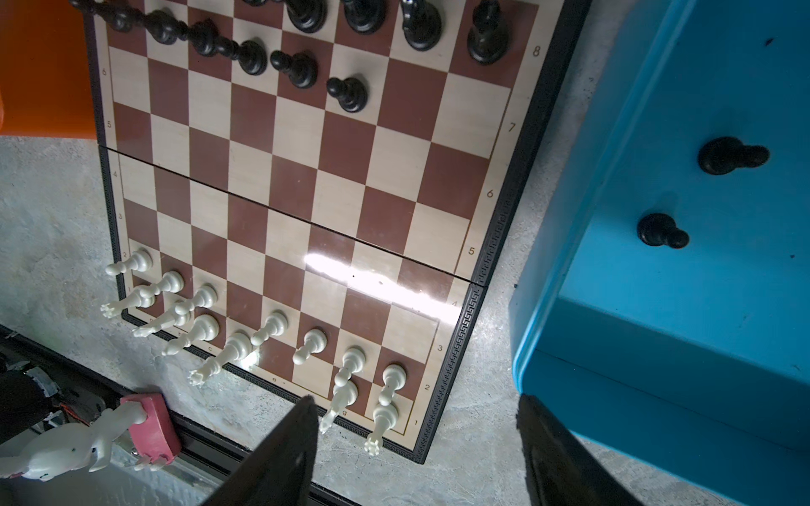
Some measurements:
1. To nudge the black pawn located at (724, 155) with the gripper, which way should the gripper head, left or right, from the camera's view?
right
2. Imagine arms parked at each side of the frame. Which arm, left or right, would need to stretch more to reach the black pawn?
left
